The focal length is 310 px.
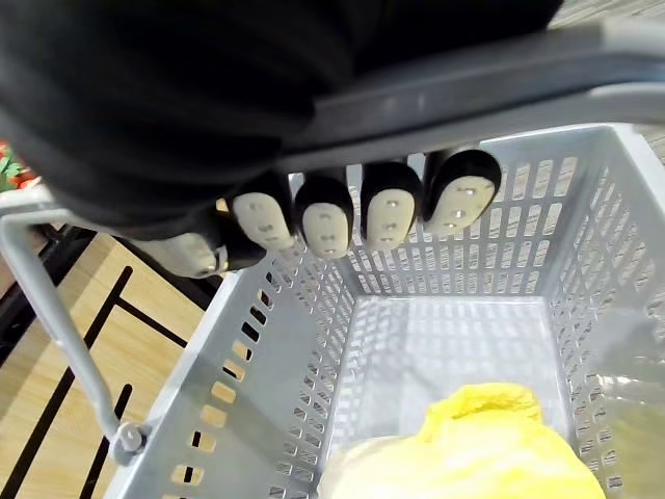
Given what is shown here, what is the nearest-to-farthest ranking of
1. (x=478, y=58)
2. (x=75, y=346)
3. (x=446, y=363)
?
(x=478, y=58), (x=75, y=346), (x=446, y=363)

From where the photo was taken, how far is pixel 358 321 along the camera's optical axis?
1.294ft

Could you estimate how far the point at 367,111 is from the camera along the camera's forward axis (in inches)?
2.43

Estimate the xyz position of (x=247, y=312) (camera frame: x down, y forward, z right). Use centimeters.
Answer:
(3.7, 23.0, -5.6)

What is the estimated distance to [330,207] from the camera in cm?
8.0

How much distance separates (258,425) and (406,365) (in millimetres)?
188

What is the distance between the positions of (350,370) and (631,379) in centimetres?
24.0

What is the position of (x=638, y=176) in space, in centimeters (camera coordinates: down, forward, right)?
(-4.6, 16.8, 17.1)

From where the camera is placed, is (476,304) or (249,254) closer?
(249,254)

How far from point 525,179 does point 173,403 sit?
290 millimetres

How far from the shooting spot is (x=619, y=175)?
0.185 m

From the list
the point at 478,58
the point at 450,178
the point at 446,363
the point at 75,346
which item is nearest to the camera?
the point at 478,58

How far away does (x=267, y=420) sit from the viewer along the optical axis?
0.243m

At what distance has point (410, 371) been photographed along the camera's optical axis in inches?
13.80

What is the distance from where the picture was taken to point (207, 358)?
0.643 feet

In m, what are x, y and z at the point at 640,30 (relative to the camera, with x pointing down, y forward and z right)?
(-0.037, 0.048, 0.051)

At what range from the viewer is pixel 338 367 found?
1.170 feet

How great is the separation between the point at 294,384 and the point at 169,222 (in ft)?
0.787

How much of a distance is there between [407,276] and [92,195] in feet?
1.107

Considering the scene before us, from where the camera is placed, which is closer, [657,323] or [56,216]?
[56,216]

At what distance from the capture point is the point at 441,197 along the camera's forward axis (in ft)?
0.264

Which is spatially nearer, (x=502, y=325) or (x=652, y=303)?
(x=652, y=303)

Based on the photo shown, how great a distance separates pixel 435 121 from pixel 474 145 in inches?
0.61
